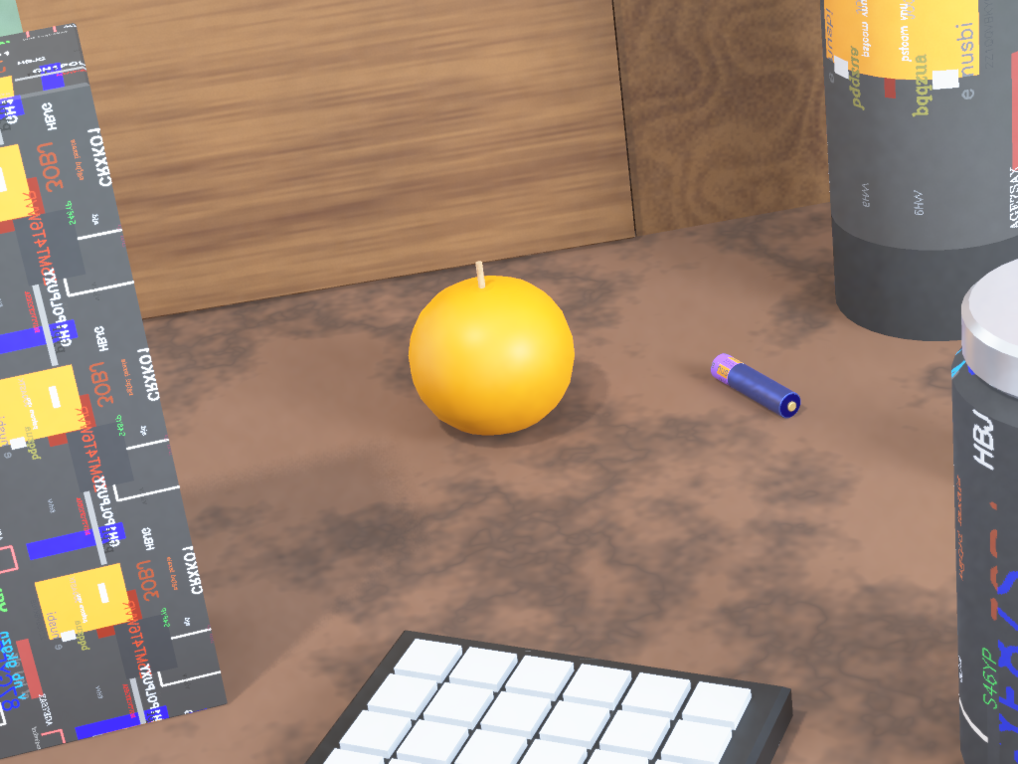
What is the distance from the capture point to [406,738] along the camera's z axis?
0.64 m

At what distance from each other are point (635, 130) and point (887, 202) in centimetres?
15.4

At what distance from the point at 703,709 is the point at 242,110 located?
0.39m

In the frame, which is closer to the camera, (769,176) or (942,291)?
(942,291)

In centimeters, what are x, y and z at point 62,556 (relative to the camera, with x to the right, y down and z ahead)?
(-13.6, 5.3, 65.2)

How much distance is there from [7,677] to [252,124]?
1.062ft

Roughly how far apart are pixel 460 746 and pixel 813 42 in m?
0.43

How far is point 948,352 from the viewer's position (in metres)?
0.84

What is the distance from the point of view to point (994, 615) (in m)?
0.57

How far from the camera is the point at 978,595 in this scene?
572mm

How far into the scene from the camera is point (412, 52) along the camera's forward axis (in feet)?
2.98

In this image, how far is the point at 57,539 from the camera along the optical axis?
0.65m

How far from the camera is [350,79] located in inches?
35.87

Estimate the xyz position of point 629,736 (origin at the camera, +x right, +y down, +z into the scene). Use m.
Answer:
(0.035, 0.103, 0.624)

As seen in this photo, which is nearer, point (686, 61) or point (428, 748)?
point (428, 748)

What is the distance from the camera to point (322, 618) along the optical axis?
728 mm

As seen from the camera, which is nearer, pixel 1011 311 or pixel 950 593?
pixel 1011 311
